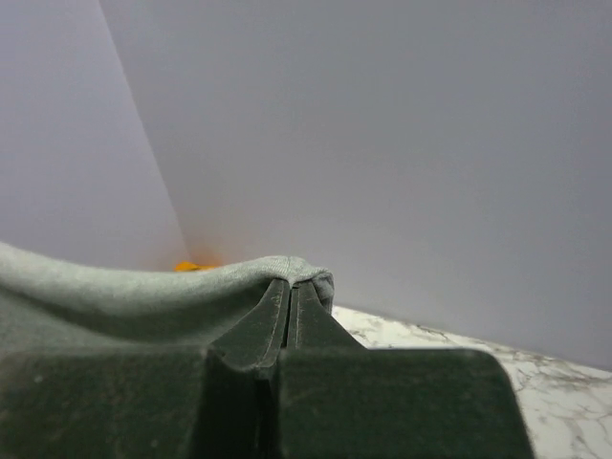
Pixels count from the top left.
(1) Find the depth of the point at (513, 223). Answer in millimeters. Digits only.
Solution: 710
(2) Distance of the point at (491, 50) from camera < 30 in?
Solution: Yes
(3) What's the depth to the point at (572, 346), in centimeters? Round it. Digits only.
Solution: 78
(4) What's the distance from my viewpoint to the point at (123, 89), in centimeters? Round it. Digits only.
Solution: 94
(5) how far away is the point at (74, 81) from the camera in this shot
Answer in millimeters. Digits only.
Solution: 827
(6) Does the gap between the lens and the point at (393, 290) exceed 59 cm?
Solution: Yes
